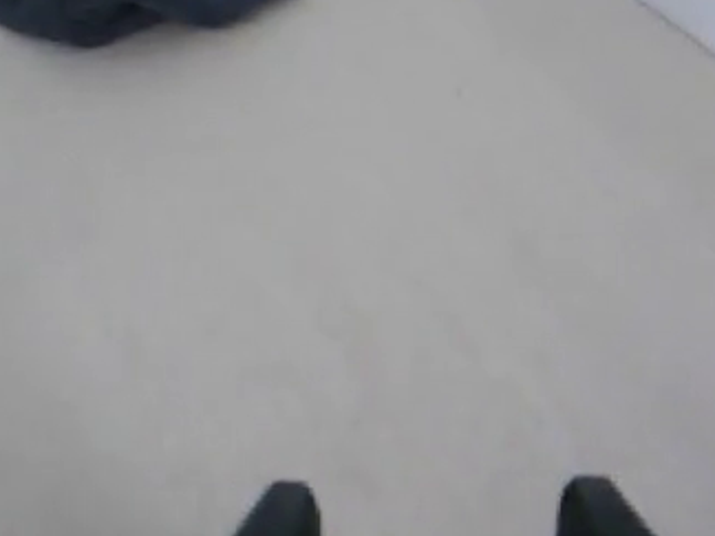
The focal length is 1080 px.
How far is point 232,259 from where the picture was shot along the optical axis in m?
0.554

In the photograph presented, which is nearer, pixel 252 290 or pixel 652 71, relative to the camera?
pixel 252 290

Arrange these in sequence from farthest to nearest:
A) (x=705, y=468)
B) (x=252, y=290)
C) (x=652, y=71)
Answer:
(x=652, y=71) > (x=252, y=290) > (x=705, y=468)

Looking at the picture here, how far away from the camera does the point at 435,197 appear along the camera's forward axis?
583 millimetres

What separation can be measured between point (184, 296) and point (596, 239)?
209 millimetres

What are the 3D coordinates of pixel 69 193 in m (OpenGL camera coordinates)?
(-0.154, 0.040, -0.600)

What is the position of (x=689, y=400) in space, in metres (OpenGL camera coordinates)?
(0.147, -0.059, -0.472)

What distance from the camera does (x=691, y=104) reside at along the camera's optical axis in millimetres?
636

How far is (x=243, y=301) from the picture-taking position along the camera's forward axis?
1.749 ft

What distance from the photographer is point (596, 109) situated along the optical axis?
0.636 metres

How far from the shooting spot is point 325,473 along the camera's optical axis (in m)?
0.455

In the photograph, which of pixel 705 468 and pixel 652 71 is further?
pixel 652 71

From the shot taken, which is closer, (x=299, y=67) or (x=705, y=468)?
(x=705, y=468)

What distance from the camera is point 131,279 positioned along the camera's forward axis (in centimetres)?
54.7

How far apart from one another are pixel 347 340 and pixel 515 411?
8.7 cm

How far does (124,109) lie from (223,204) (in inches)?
4.41

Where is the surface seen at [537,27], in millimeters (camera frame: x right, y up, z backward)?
(118, 158, -706)

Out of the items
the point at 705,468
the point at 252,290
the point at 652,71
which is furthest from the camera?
the point at 652,71

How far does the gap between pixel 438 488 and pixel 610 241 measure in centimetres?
17.6

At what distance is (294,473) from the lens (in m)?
0.456

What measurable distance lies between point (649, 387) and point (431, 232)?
0.144m

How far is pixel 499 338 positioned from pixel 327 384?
0.273 ft

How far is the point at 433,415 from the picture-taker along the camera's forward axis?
18.67 inches
